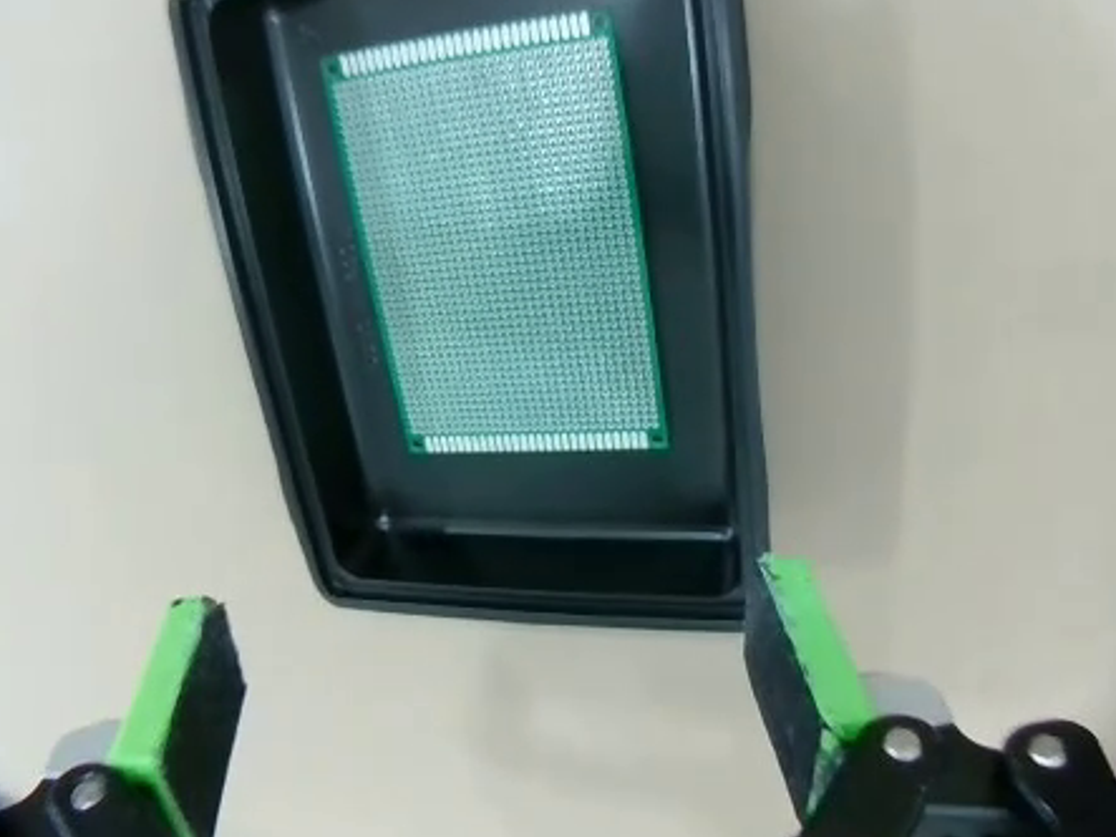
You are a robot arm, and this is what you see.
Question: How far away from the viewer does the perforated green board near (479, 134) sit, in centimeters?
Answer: Around 23.0 centimeters.

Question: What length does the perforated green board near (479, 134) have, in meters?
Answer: Around 0.118 meters.

